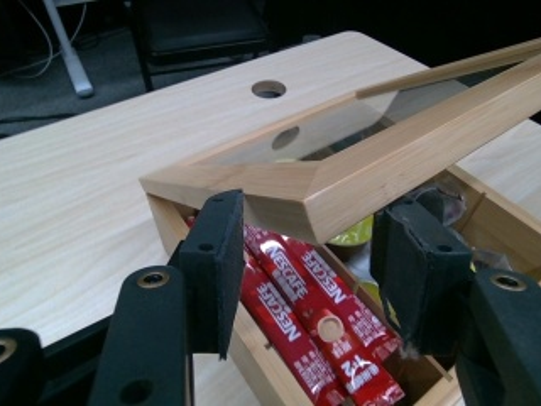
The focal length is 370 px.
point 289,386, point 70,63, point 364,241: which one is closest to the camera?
point 289,386

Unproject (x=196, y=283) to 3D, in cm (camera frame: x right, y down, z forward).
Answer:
(-1.5, 1.6, 7.5)

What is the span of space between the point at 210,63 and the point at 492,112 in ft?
5.39

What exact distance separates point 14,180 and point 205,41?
0.85 m

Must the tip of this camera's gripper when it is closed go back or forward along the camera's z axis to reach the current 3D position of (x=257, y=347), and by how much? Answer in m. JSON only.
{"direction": "forward", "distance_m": 0.089}

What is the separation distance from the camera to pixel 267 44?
115.4 cm

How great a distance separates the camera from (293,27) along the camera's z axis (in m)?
1.72

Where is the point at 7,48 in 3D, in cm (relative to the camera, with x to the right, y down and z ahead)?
(-110.1, -64.8, 155.1)

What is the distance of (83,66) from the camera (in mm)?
1825

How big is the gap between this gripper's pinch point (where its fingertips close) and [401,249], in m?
0.04

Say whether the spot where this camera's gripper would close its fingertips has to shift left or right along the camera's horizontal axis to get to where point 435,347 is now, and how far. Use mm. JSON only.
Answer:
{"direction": "right", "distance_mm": 21}

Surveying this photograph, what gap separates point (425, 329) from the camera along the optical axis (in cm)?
7.2

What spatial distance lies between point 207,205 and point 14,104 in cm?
190.8

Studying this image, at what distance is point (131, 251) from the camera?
334 millimetres

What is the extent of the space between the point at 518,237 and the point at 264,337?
0.21 metres

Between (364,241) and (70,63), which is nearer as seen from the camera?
(364,241)

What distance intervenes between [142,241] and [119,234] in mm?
25

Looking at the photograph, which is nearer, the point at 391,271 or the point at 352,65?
the point at 391,271

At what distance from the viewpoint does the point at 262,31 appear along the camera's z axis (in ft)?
3.75

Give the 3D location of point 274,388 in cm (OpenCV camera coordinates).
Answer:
(0.2, 9.5, 18.7)

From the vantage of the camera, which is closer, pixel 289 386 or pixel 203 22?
pixel 289 386

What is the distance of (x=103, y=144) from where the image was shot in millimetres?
434

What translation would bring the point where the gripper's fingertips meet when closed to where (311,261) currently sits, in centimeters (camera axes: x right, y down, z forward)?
(1.5, 3.1, 13.0)

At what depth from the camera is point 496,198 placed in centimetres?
28.1

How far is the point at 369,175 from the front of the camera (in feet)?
0.30

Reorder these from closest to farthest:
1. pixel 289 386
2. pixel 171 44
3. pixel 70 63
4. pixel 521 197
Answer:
pixel 289 386 < pixel 521 197 < pixel 171 44 < pixel 70 63

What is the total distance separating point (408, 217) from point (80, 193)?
0.38 metres
